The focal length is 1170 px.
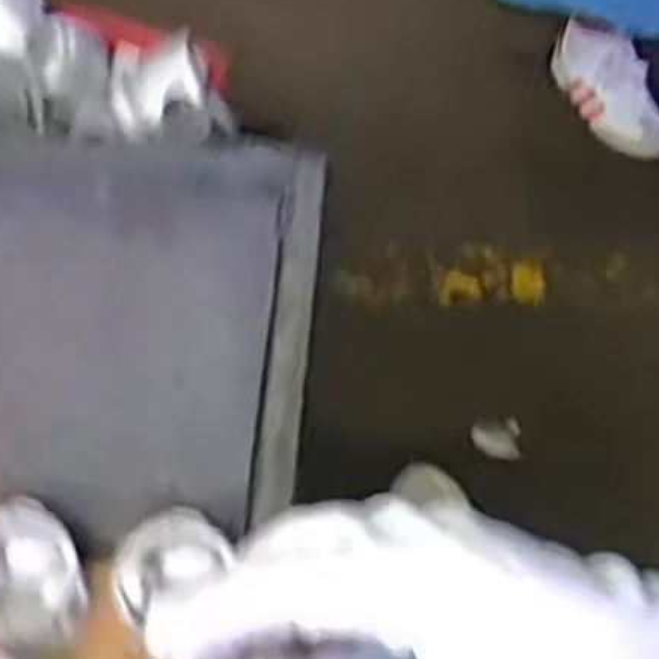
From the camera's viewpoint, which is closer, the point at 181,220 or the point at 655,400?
the point at 181,220

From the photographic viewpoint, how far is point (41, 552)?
92.3 centimetres

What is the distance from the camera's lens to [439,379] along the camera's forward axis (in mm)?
1272

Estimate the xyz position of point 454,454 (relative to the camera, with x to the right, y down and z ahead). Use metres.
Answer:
(0.141, 0.141, 1.307)

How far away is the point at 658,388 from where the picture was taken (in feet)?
4.289

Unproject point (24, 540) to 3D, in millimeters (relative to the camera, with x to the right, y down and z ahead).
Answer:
(-246, 170, 927)

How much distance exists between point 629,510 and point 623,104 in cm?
52.0

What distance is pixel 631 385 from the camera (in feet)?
4.277

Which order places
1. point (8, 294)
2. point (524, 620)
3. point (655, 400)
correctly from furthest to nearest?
point (655, 400), point (8, 294), point (524, 620)

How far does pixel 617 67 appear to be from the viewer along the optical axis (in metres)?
1.479

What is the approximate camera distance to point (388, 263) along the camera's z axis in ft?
4.748

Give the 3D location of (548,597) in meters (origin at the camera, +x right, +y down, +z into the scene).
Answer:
(0.060, 0.074, 0.318)

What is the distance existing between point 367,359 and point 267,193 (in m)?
0.617

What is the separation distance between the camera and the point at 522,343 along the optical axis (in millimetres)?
1283

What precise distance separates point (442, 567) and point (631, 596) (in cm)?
5.5

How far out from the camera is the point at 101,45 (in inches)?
46.42

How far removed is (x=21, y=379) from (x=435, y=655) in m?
0.568

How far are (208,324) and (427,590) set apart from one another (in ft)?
1.554

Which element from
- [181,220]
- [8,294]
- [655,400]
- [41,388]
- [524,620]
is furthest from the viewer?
[655,400]

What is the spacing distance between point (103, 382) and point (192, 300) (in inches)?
4.65

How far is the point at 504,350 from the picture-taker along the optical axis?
1279 mm

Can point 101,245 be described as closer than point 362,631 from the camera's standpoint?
No

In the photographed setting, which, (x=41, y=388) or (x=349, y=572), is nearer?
(x=349, y=572)
